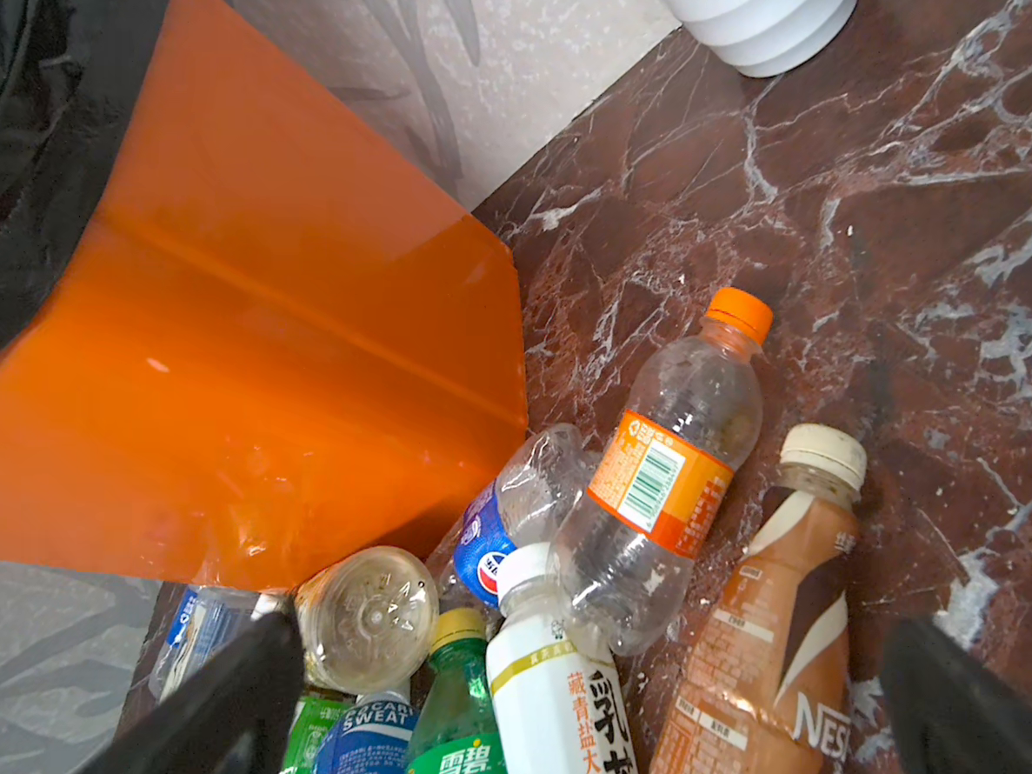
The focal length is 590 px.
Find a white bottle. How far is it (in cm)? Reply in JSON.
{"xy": [573, 773], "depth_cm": 22.4}
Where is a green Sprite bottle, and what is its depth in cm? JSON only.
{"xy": [457, 766], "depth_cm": 25.5}
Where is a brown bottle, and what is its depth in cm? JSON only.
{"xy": [753, 748], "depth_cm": 18.7}
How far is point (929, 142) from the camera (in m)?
0.299
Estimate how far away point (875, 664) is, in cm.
22.1
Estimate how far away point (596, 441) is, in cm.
35.9
